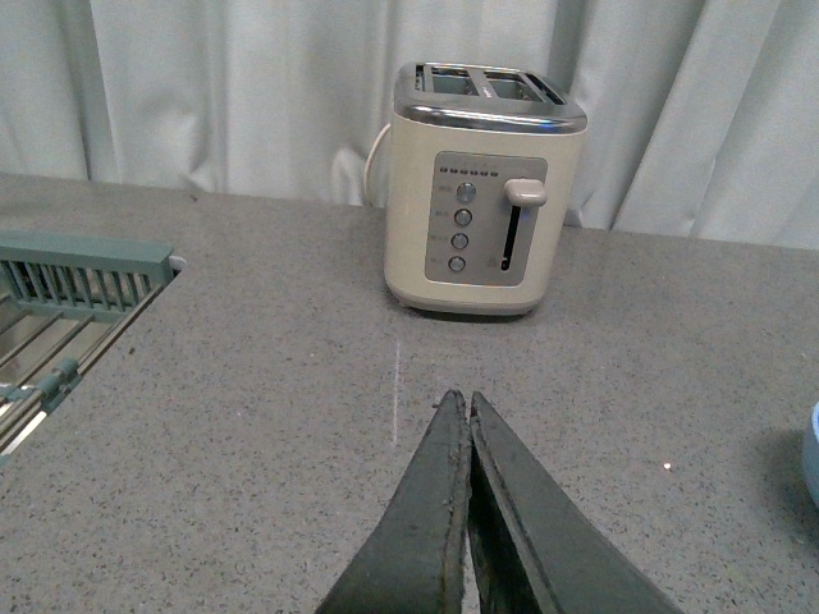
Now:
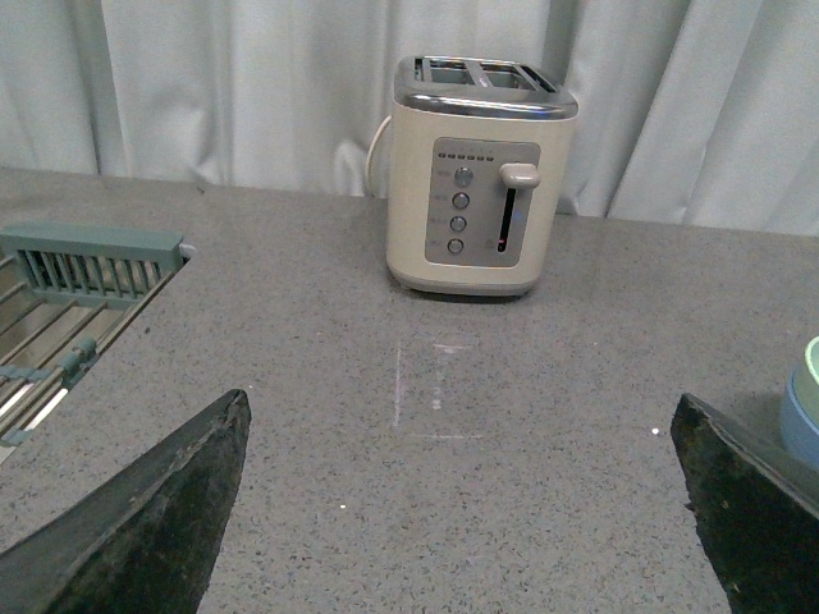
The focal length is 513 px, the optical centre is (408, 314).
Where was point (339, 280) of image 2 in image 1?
[335, 296]
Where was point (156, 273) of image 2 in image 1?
[146, 285]
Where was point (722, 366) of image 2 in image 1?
[735, 393]
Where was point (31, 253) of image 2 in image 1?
[15, 264]
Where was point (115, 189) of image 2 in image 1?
[105, 196]
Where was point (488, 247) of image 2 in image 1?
[491, 265]
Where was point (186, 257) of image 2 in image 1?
[176, 270]
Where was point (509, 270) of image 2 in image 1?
[513, 289]
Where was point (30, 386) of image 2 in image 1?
[9, 406]
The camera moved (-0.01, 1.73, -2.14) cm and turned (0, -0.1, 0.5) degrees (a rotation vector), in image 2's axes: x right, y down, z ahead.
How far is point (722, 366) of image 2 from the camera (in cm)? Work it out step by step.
Match in image 1: (735, 393)
Lens distortion: small
Corrected for the turn = (735, 393) rotated by (0, 0.1, -0.5) degrees = (737, 390)
Shift in y = 390 - 366 = 24 px
Pixels from centre = 390 - 314 = 76 px
Depth = (focal length * move down - pixels from centre * move ahead) / shift = (513 * 1.73 - 76 * (-2.14)) / 24 = (887.49 - (-162.64)) / 24 = 1050.13 / 24 = 43.8 cm
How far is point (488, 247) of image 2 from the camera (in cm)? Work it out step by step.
Match in image 1: (491, 265)
Lens distortion: small
Corrected for the turn = (491, 265) rotated by (0, 0.1, -0.5) degrees = (491, 264)
Shift in y = 264 - 247 = 17 px
Pixels from centre = 264 - 314 = -50 px
Depth = (focal length * move down - pixels from centre * move ahead) / shift = (513 * 1.73 - (-50) * (-2.14)) / 17 = (887.49 - 107) / 17 = 780.49 / 17 = 45.9 cm
